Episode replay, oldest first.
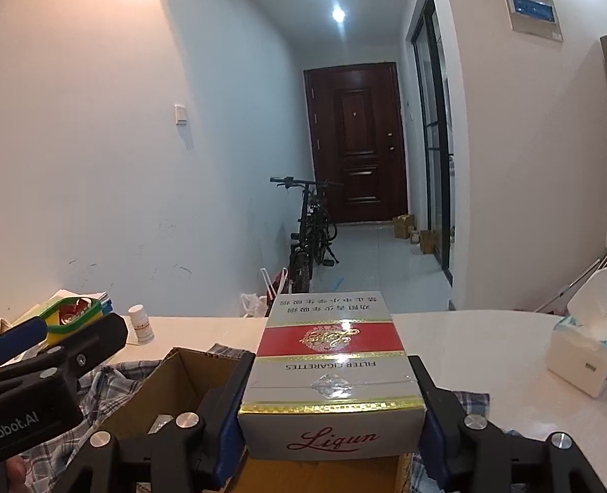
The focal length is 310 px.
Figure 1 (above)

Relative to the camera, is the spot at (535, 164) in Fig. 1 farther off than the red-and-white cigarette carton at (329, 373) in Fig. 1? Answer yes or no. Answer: Yes
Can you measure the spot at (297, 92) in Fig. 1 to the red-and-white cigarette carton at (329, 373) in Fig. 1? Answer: Approximately 3753mm.
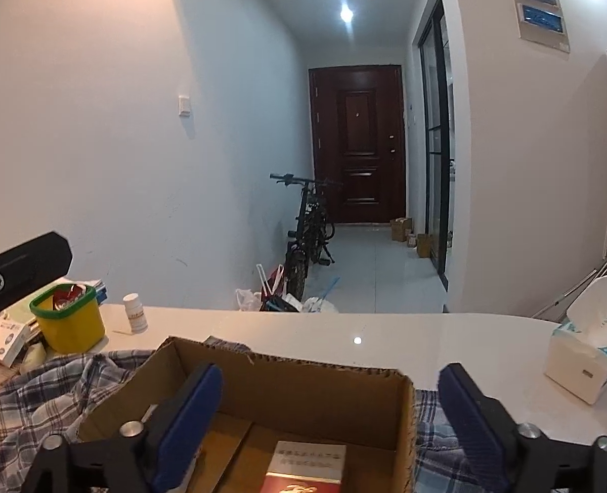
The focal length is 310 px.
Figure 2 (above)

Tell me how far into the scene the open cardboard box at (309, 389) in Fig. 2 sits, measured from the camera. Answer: About 207mm.
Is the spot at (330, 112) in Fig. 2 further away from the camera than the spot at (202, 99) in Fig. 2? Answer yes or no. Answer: Yes
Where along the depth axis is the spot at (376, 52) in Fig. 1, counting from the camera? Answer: Close to 3385mm.
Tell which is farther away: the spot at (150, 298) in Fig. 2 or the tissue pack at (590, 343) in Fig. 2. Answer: I'd go with the spot at (150, 298) in Fig. 2.
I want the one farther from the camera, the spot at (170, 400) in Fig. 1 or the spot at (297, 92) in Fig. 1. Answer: It's the spot at (297, 92) in Fig. 1.
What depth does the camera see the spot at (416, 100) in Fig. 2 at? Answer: The spot at (416, 100) in Fig. 2 sits about 2949mm away.
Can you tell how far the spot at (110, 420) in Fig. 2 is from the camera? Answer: It's roughly 176mm from the lens.
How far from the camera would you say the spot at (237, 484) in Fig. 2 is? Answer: It's about 189mm away.
